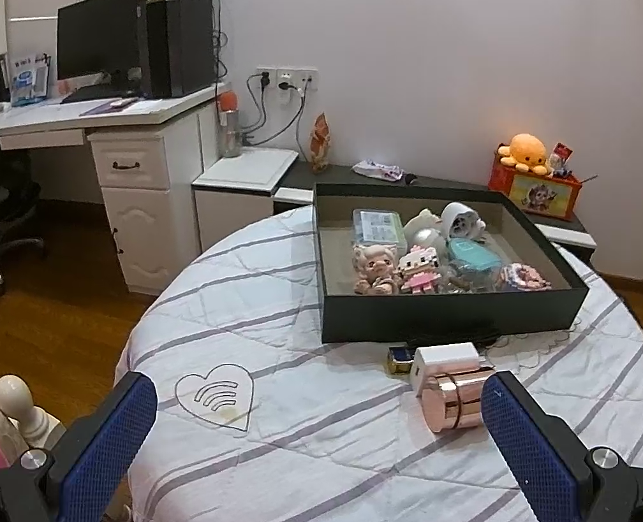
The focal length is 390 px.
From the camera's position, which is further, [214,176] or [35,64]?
[35,64]

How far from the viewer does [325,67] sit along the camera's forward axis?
1392mm

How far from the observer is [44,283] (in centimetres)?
146.1

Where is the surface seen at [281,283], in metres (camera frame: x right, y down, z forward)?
(-0.043, 0.024, 0.420)

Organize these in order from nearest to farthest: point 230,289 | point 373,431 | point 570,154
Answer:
point 373,431, point 230,289, point 570,154

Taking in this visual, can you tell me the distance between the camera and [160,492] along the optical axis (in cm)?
22.6

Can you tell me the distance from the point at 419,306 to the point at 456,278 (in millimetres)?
93

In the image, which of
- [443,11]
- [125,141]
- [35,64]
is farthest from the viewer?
[35,64]

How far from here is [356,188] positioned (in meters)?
0.518

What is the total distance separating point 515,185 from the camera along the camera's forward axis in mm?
1286

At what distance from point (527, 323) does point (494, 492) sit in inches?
7.36

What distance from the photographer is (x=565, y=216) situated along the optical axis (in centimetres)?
130.1

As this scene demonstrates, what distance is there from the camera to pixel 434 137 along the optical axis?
1.466 metres

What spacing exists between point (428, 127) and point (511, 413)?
59.89 inches

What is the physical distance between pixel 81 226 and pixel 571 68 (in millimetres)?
2481

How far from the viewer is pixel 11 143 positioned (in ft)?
3.780

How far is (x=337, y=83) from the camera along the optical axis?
141.6 cm

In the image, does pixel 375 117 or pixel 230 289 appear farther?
pixel 375 117

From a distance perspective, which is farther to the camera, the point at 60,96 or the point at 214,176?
the point at 60,96

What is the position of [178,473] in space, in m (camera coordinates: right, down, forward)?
(-0.099, 0.149, 0.234)

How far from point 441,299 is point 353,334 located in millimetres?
83

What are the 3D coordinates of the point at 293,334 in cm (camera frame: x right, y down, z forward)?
(-2.5, 6.8, 35.5)

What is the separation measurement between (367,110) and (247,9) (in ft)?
2.087
